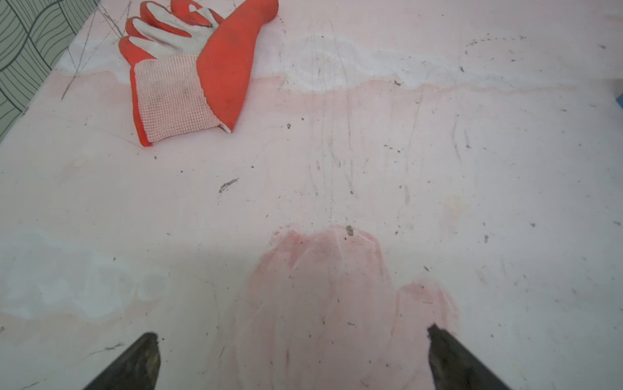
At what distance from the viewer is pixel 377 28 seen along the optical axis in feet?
0.870

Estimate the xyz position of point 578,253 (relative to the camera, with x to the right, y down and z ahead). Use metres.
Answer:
(0.147, 0.030, 0.171)

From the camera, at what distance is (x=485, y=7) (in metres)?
0.281

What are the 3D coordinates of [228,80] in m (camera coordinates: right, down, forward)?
(-0.060, -0.077, 0.202)

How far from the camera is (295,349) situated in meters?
0.145

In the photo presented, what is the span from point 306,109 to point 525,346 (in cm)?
18.1

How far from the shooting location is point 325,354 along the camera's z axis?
5.67 inches

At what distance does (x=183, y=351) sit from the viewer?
142mm

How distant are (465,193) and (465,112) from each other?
6.6cm

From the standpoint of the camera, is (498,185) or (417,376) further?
(498,185)

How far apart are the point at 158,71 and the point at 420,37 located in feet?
0.731

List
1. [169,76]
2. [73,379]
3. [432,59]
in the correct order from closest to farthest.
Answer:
[73,379]
[169,76]
[432,59]

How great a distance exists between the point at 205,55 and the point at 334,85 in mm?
100

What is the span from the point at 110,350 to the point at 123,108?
0.530 feet

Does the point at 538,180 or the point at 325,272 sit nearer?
the point at 325,272

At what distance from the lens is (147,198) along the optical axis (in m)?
0.181

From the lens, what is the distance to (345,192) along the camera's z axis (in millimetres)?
186

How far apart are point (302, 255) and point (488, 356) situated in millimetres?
100

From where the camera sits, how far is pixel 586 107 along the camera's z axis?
22.3 centimetres

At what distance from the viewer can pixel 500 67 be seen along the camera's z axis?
0.242 metres

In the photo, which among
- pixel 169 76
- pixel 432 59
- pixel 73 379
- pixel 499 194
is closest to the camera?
pixel 73 379

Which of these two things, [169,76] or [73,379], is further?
[169,76]

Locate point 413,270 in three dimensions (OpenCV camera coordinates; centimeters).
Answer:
(5.5, 3.8, 16.4)
